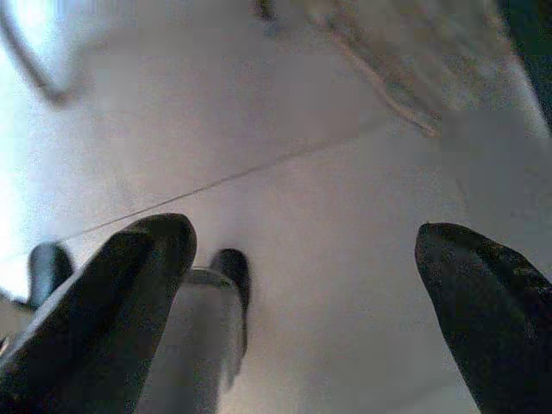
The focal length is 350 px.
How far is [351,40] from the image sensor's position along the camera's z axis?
606 millimetres

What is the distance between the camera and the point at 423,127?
1.988ft

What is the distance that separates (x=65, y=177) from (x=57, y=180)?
1.6 centimetres

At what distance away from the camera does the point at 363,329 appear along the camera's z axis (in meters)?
0.589

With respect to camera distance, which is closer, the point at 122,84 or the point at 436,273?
the point at 436,273

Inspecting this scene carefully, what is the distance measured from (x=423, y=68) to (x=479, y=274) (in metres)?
0.625

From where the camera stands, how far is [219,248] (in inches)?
23.21

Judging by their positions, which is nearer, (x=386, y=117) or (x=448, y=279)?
(x=448, y=279)

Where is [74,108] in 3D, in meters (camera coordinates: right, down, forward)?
(-0.342, -0.161, 0.590)

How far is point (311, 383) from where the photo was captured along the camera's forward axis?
23.11 inches

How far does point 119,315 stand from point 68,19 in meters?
0.705

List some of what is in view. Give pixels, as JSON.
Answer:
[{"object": "pale tiled floor", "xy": [284, 129]}]

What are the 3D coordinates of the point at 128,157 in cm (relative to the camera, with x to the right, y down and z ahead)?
(-24.9, -7.7, 58.9)

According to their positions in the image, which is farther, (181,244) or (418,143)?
(418,143)

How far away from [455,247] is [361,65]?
592 mm

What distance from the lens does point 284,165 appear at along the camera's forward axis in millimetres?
596

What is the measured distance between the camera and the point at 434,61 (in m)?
0.606

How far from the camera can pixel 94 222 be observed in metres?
0.584
